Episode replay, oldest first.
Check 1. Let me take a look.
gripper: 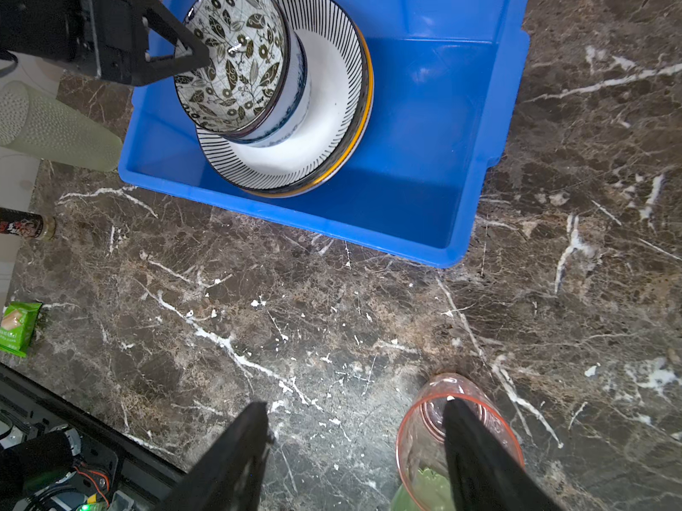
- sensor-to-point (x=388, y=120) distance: 316 millimeters
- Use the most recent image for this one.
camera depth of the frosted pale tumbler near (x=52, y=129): 384 millimeters
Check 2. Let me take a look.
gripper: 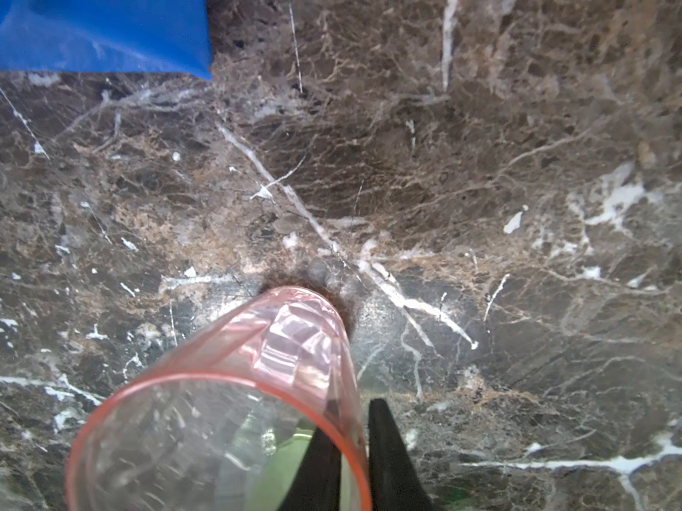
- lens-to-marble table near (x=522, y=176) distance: 130 millimeters
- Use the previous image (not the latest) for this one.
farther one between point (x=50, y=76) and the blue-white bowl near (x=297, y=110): Point (x=50, y=76)
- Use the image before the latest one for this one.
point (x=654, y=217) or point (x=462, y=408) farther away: Point (x=654, y=217)
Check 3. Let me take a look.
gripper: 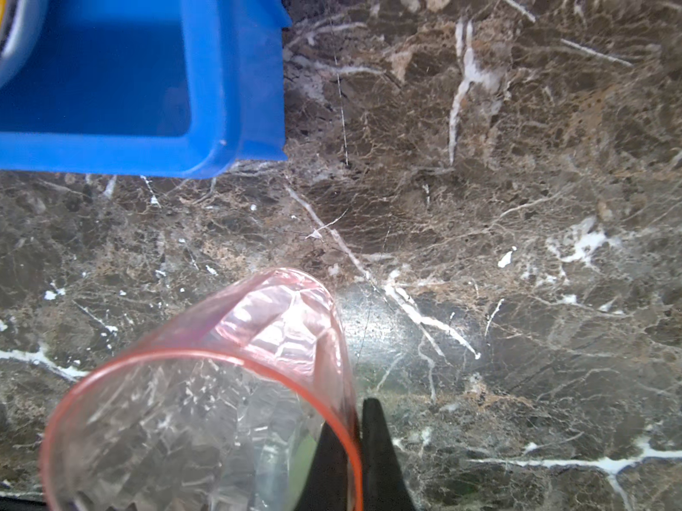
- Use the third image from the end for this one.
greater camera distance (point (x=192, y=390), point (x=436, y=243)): Point (x=192, y=390)
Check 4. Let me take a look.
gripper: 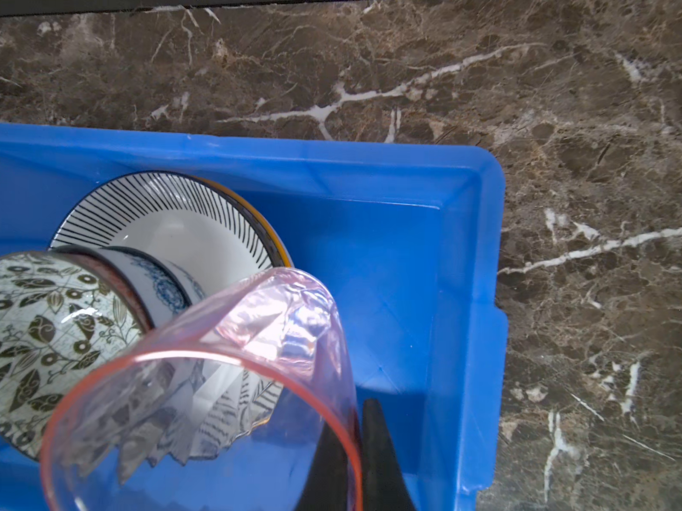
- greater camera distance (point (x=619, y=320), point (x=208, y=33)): Point (x=208, y=33)
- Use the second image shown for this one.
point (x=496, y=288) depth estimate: 148 millimeters
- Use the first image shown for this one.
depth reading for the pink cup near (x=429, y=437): 280 millimeters
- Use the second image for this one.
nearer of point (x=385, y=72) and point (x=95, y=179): Point (x=385, y=72)
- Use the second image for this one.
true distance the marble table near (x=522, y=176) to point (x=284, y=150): 114 millimeters
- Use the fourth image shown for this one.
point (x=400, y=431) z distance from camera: 241 millimeters
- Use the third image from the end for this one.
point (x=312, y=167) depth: 141 millimeters
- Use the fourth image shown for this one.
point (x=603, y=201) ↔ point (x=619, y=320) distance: 90 millimeters
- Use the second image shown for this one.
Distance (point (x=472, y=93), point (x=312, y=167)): 79 millimeters
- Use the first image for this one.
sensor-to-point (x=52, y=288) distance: 500 millimeters
